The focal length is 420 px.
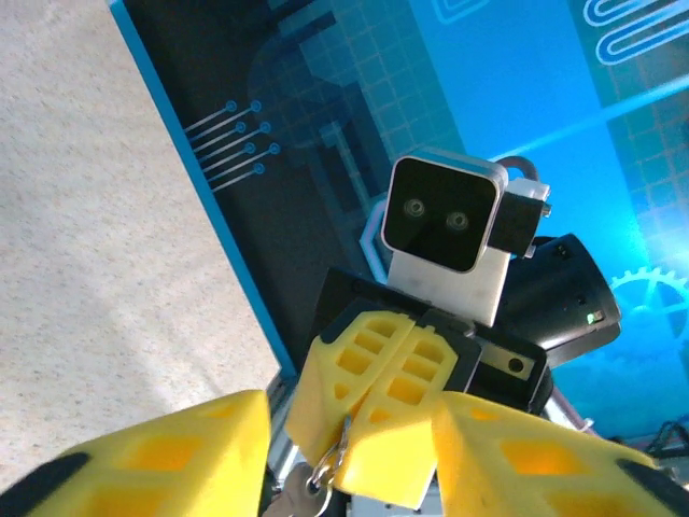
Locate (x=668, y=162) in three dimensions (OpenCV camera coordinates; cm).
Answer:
(45.0, -13.3, 57.6)

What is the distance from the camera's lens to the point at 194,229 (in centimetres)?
62.8

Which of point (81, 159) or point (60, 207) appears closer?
point (60, 207)

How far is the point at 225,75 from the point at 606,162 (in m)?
0.601

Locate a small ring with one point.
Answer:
(321, 466)

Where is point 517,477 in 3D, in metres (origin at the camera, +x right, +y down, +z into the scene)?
(0.024, 0.031, 0.058)

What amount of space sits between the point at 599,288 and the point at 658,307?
1.744 feet

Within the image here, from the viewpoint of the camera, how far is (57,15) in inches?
20.27

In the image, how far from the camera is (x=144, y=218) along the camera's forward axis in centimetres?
53.3

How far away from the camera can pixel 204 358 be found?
0.542 m

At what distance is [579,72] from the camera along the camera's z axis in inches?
22.65

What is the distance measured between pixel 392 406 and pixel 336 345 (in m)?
0.029

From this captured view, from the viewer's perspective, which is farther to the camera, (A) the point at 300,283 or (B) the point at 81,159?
(A) the point at 300,283

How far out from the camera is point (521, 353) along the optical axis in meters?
0.172

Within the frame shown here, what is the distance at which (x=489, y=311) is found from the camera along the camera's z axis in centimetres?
18.0

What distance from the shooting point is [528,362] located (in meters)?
0.171

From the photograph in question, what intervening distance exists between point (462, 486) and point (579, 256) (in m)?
0.194

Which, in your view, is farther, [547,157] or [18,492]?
[547,157]
